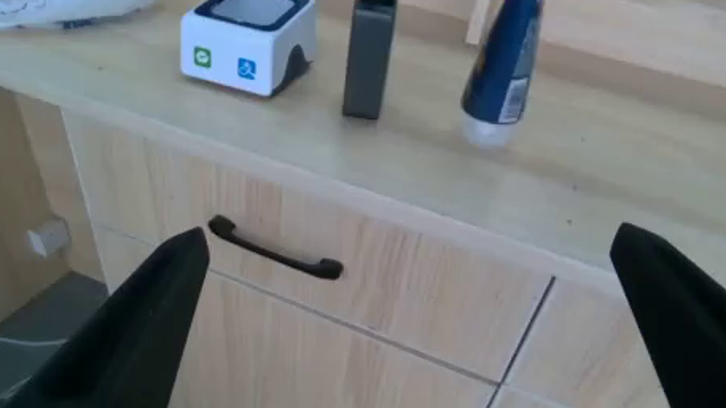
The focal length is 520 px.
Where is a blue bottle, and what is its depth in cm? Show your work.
Pixel: (495, 94)
Endpoints: (481, 51), (532, 68)
Span in pixels = sqrt((532 - 481)**2 + (68 - 51)**2) = 54 px
Physical span ~ 4.3 cm
Distance from the camera = focal length * physical span / span in pixels = 520 * 4.3 / 54 = 41.4 cm
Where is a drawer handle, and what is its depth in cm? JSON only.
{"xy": [325, 270], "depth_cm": 43.7}
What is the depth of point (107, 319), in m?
0.09
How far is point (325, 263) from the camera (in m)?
0.44
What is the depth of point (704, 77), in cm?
66.9
